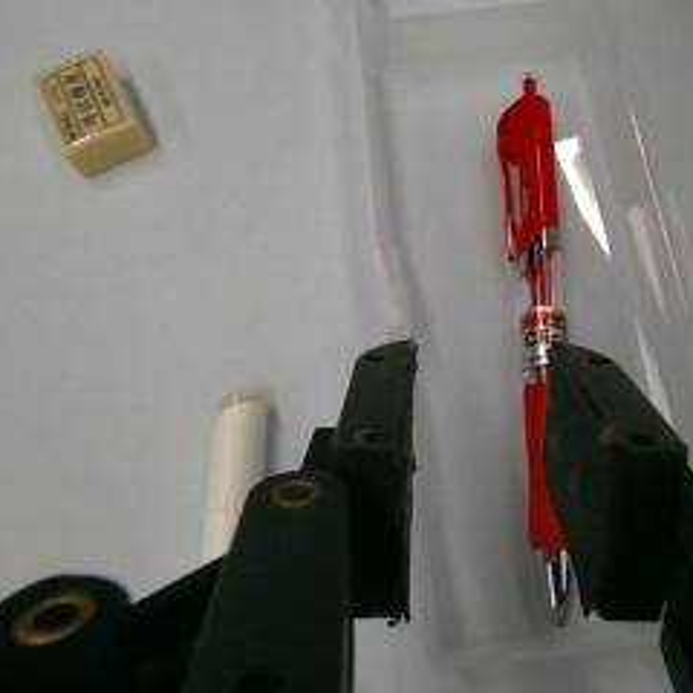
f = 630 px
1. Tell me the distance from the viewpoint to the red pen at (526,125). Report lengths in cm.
17.7cm
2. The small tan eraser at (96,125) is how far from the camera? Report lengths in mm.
181mm
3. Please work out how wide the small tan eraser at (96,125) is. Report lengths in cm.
2.2cm
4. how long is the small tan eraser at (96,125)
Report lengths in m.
0.035m
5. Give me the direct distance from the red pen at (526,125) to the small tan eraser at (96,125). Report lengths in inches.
4.9in
